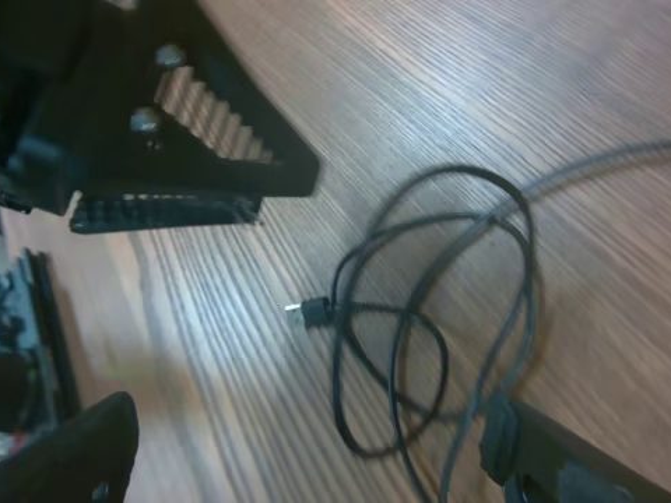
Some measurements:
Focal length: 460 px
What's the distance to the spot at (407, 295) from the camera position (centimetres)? 24.9
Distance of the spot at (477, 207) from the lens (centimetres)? 24.4
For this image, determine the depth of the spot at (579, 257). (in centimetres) 21.4
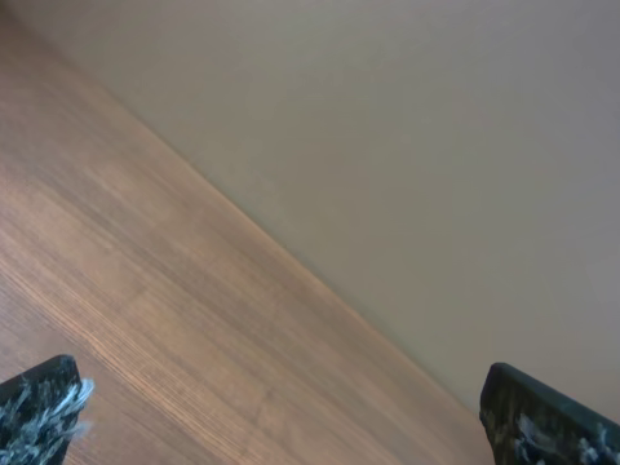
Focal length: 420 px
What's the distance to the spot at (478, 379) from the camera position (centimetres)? 73.3
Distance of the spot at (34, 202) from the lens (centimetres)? 38.9
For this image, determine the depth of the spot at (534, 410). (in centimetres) 7.9
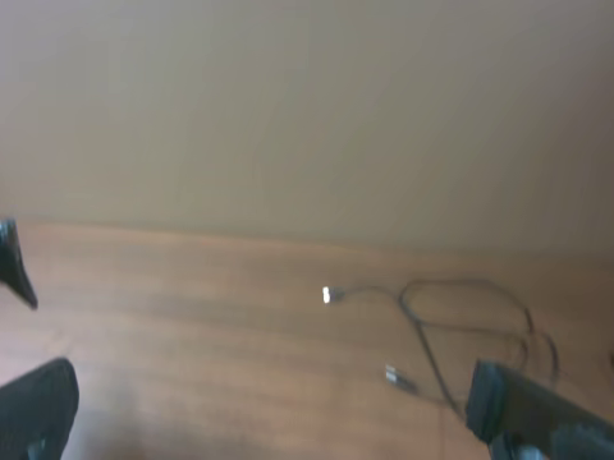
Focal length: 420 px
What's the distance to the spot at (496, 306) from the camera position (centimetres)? 56.7
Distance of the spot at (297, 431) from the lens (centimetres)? 40.3
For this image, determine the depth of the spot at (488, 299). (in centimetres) 58.1
